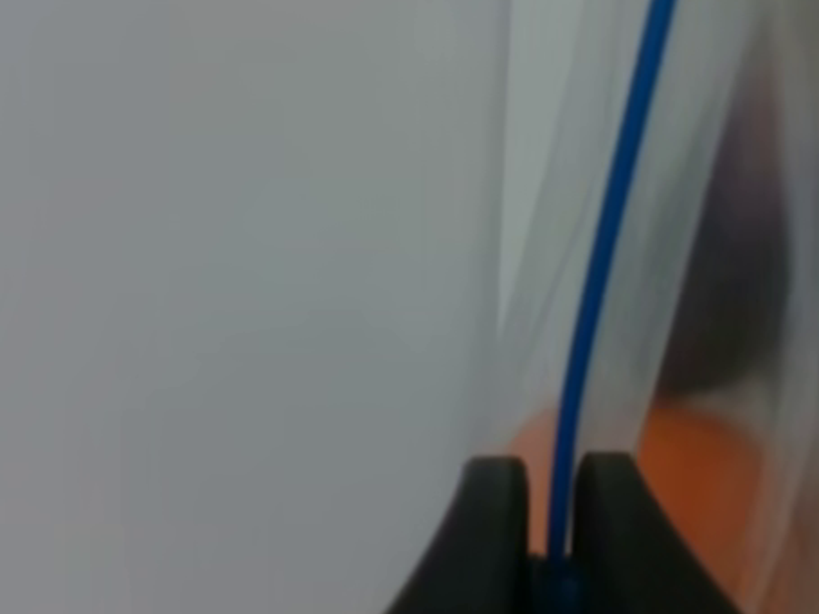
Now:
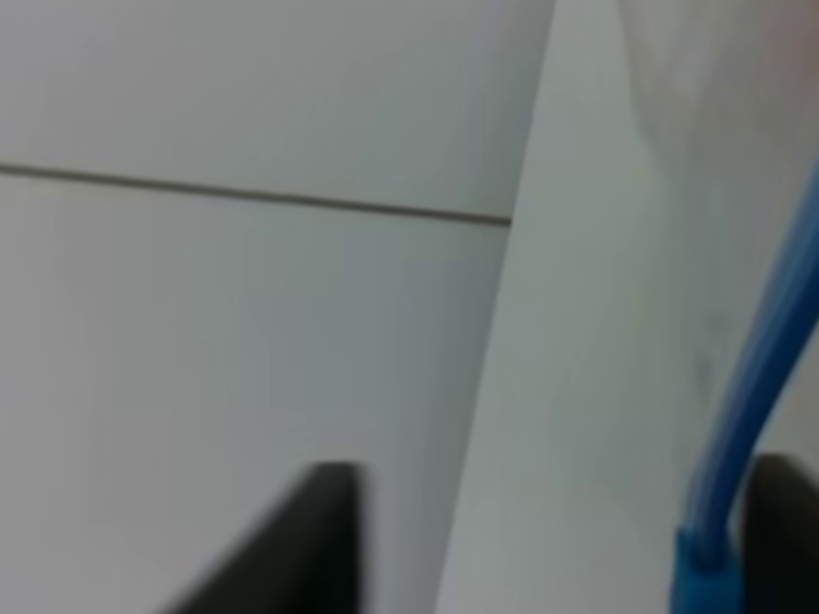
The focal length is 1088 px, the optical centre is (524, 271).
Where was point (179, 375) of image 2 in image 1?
out of view
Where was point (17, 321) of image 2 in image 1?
out of view
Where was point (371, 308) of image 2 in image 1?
out of view
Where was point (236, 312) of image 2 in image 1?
out of view
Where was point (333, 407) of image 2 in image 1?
out of view
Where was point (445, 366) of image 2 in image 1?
out of view
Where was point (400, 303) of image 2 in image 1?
out of view
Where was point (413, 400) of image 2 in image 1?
out of view
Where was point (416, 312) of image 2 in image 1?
out of view
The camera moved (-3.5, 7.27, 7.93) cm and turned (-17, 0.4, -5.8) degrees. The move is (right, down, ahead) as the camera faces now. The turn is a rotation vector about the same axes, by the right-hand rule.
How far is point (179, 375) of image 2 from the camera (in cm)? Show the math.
In image 1: out of view, so can't triangulate
Estimated depth ~ 47.4 cm
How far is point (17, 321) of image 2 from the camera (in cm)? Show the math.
In image 1: out of view, so can't triangulate
Estimated depth ~ 45.2 cm
